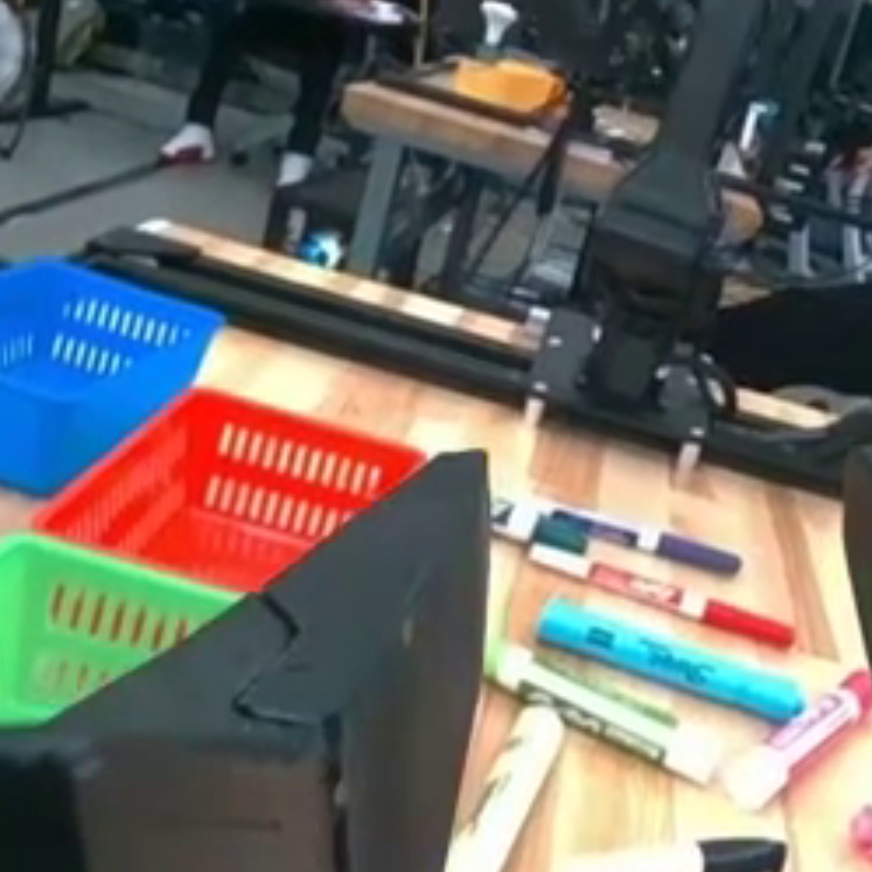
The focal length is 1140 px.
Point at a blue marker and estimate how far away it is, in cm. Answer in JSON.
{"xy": [586, 632], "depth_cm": 50.6}
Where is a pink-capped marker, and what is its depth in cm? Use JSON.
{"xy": [765, 768], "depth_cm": 44.9}
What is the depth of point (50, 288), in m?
0.629
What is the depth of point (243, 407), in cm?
53.0
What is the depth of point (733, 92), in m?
0.729
